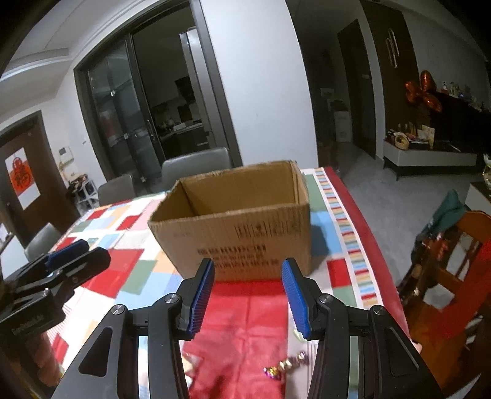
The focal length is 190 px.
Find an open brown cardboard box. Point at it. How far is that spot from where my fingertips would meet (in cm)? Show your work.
Where the fingertips would meet: pixel (249, 263), depth ≈ 12.9 cm
Open brown cardboard box: pixel (236, 227), depth ≈ 23.9 cm
Forward = object depth - fingertip depth = 23.9 - 12.9 = 11.0 cm
Right of the fingertips ≈ -1.6 cm
Down from the fingertips ≈ -1.6 cm
Straight-line distance = √(forward² + right² + down²) = √(11.0² + (-1.6)² + (-1.6)²) = 11.2 cm
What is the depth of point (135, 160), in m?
1.665
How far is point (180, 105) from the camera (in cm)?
332.7
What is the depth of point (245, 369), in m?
0.188
